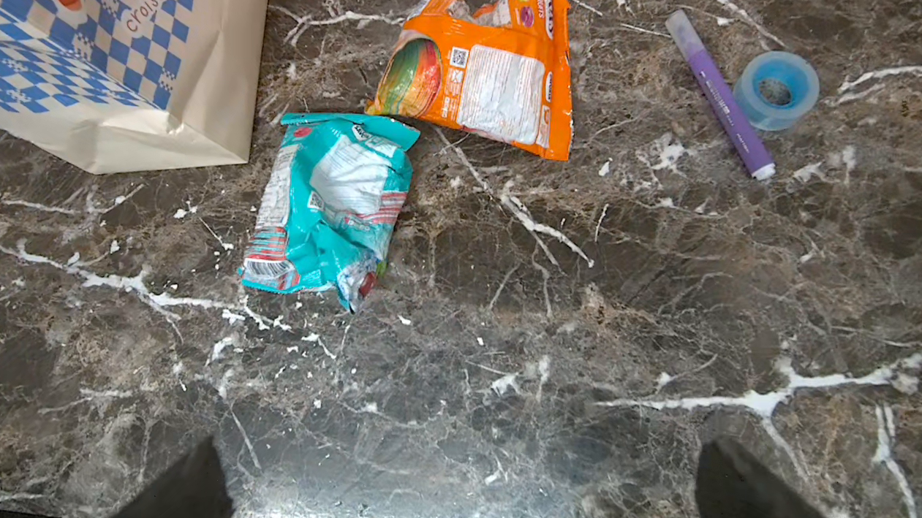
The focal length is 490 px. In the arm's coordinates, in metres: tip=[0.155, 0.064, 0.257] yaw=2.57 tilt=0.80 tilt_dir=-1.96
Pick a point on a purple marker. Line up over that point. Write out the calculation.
Purple marker: at (720, 97)
Spot straight below the gripper: (533, 393)
Offset right in the picture ≈ 0.142 m
Offset up in the picture ≈ 0.189 m
Picture right, in the arm's axes = (cos(yaw), sin(yaw)) = (cos(2.57), sin(2.57)) = (-0.841, 0.541)
Picture up, in the arm's axes = (-sin(yaw), cos(yaw)) = (-0.541, -0.841)
Move = offset right * picture right + offset up * picture up = 0.142 * (-0.841, 0.541) + 0.189 * (-0.541, -0.841) = (-0.222, -0.082) m
Goal = tip + move = (0.155, 0.064) + (-0.222, -0.082) = (-0.067, -0.018) m
Length of the move = sqrt((-0.222)^2 + (-0.082)^2) = 0.237 m
Lined up already (within 0.02 m)? 0.237 >= 0.02, so no
